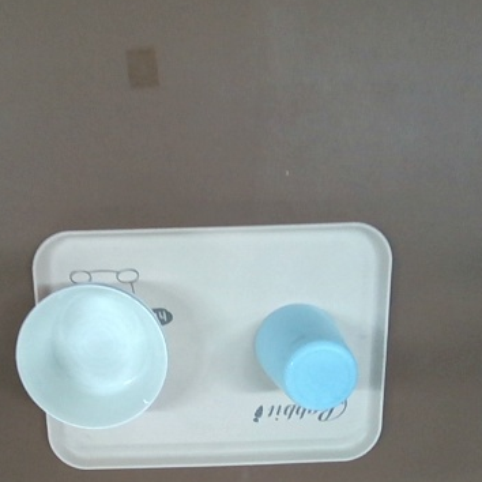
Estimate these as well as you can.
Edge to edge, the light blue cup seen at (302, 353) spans 63 millimeters.
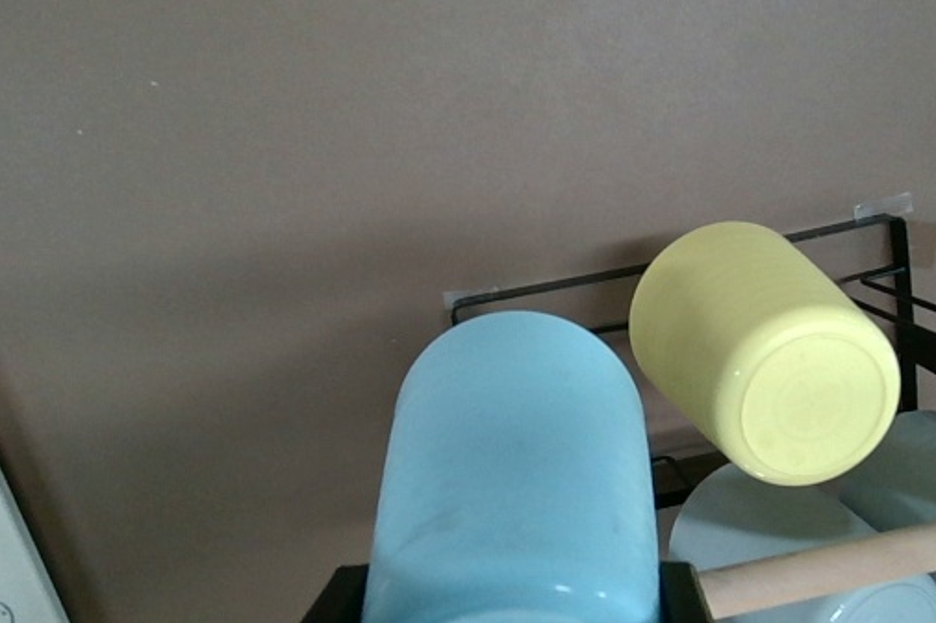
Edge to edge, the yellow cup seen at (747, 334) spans 61 millimeters.
